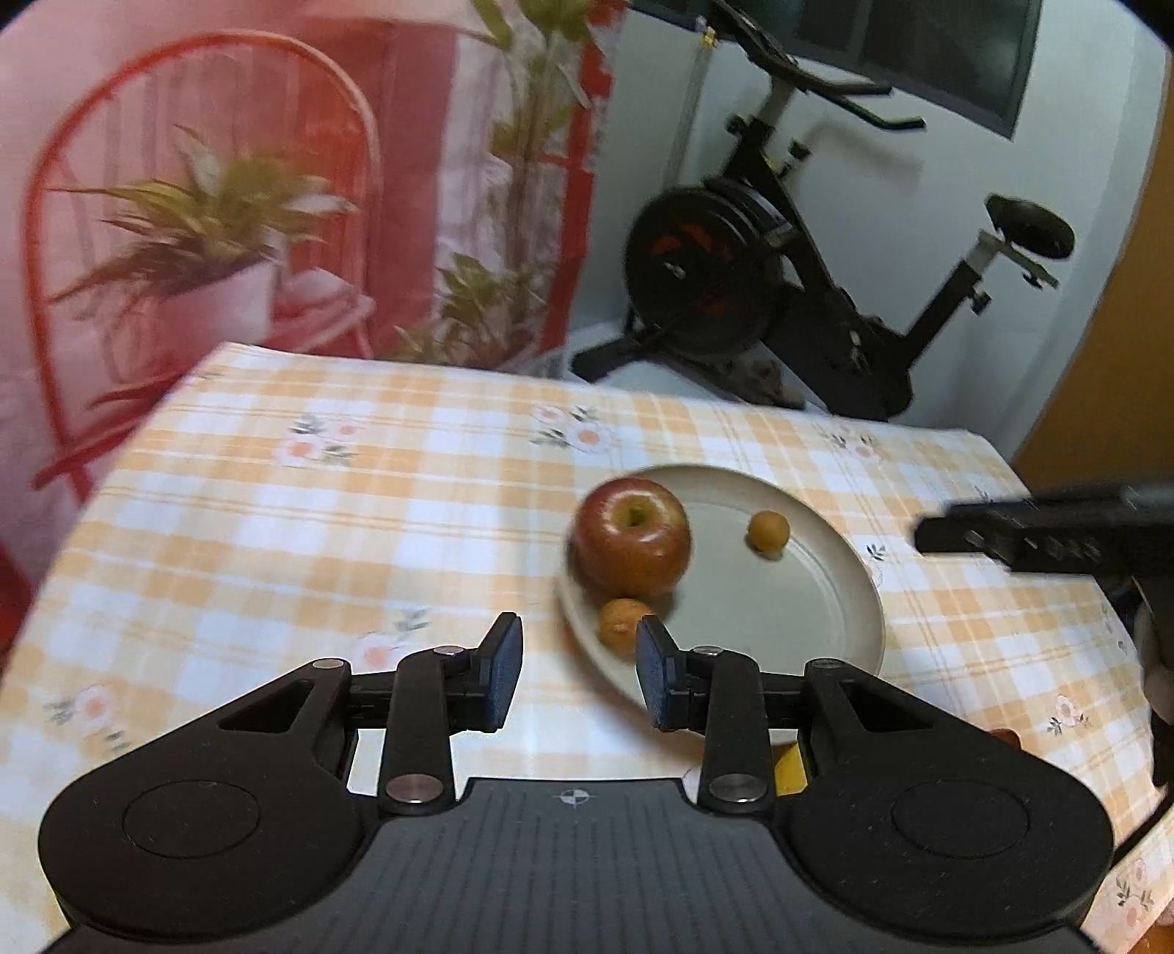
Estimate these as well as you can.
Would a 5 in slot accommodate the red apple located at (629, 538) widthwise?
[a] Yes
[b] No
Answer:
[a]
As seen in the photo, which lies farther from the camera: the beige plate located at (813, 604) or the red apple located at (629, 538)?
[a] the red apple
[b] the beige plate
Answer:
[b]
